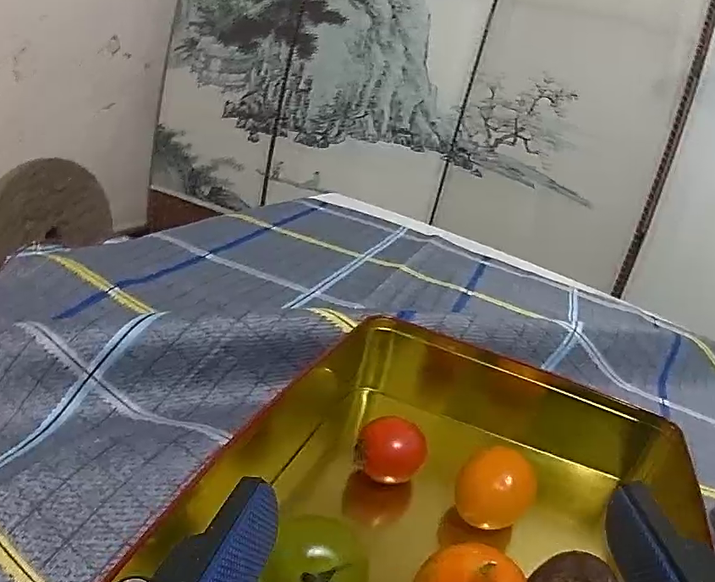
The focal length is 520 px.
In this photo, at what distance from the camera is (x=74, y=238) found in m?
1.42

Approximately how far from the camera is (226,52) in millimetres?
1379

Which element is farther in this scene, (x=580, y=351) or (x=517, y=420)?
(x=580, y=351)

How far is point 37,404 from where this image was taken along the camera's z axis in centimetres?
21.6

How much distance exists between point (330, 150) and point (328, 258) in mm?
898

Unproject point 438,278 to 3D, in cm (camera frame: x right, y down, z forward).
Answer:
(7.6, -1.2, 48.4)

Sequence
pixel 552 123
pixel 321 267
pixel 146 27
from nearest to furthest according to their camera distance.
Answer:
pixel 321 267 → pixel 552 123 → pixel 146 27

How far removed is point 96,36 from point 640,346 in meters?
1.63

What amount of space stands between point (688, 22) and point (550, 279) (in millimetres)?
594

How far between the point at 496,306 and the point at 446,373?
20.4 centimetres

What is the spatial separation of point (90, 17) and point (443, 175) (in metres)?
1.17

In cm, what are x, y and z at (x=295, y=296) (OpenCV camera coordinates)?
(-4.7, 0.3, 39.2)

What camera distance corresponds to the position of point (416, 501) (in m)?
0.22

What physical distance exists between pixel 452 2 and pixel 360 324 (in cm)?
107.5

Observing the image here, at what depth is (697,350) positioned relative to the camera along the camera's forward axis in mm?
406

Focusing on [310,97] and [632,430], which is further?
[310,97]

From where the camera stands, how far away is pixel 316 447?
0.782ft

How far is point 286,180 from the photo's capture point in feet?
4.59

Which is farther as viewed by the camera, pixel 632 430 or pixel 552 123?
pixel 552 123

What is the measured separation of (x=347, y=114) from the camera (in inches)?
49.54

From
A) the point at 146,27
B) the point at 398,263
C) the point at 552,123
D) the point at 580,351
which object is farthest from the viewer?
the point at 146,27

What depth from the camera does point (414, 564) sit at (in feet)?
0.61

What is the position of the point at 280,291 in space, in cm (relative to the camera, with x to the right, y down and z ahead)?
(-5.9, 0.0, 39.3)
